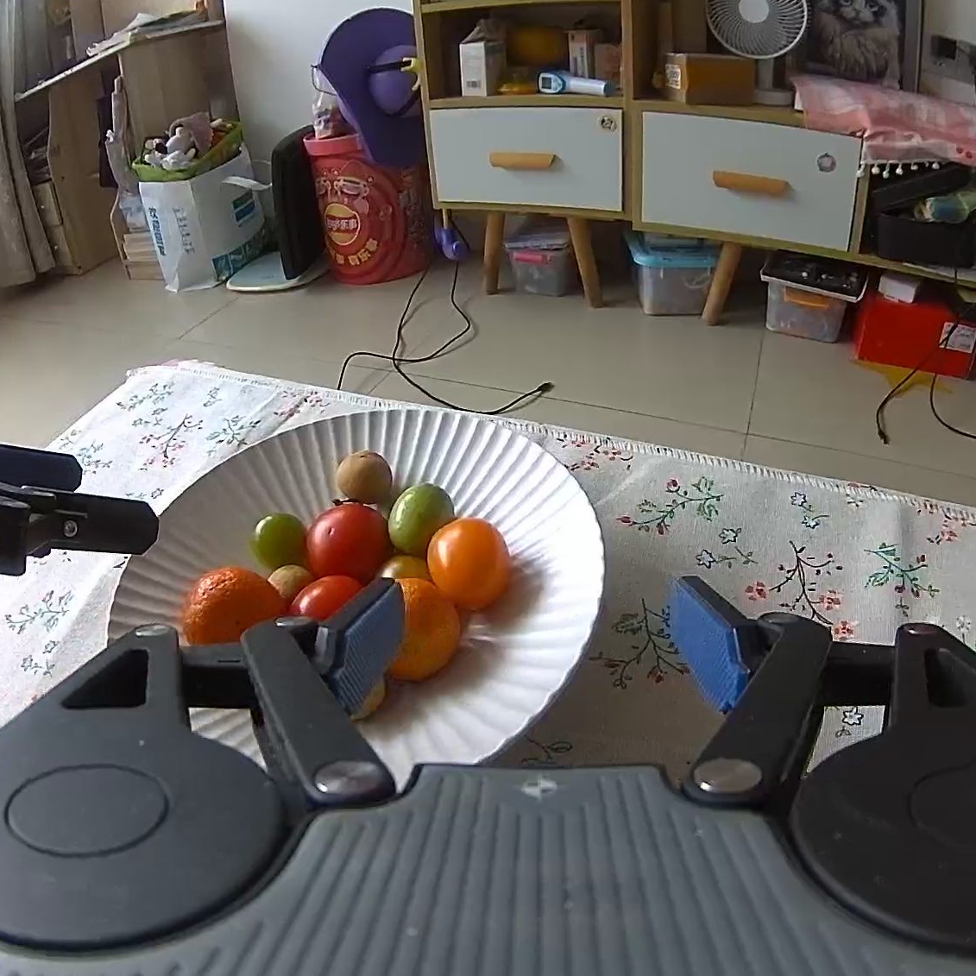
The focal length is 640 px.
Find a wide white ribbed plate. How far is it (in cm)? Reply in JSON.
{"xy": [520, 651], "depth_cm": 21.5}
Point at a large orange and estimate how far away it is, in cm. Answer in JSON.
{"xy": [429, 615], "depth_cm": 21.2}
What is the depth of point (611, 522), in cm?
30.4
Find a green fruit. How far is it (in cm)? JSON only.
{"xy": [419, 510], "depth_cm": 26.2}
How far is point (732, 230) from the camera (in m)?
0.984
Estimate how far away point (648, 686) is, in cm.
23.8
